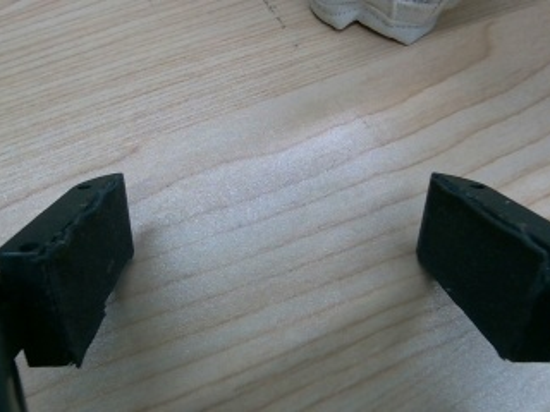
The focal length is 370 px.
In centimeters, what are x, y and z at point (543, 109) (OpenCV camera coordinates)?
(9.1, -3.3, 13.2)

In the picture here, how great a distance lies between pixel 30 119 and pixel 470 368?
148mm

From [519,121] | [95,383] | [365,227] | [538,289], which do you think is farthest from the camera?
[519,121]

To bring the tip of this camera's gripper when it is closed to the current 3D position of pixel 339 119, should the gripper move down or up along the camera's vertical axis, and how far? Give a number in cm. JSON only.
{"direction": "up", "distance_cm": 2.4}

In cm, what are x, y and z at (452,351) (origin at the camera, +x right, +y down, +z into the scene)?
(4.5, 3.7, 9.7)

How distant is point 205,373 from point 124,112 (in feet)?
0.28

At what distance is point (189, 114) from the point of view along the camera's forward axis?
0.12 m

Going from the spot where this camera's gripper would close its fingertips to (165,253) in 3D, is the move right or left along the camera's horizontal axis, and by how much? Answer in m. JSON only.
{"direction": "left", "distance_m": 0.028}

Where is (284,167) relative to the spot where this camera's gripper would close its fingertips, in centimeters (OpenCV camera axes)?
(0.5, -0.7, 0.8)

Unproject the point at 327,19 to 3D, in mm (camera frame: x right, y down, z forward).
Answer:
(19, -69, 139)

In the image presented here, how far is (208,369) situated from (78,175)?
6.8cm

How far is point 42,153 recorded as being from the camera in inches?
4.39

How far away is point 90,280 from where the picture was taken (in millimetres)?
71

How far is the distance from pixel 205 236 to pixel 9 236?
0.182 ft

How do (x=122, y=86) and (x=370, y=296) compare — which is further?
(x=122, y=86)

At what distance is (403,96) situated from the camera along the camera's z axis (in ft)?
0.43

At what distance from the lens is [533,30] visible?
14.8cm

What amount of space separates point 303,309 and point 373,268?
2.3 centimetres

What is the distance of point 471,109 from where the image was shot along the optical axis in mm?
130

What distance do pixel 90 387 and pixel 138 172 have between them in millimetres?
59

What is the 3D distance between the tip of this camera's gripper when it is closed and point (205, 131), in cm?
3.0

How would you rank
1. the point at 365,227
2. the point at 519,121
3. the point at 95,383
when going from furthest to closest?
1. the point at 519,121
2. the point at 365,227
3. the point at 95,383

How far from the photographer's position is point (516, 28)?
148 mm

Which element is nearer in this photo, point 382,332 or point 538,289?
point 538,289

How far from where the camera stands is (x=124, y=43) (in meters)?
0.13

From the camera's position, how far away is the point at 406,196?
0.11m

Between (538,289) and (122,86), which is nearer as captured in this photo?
(538,289)
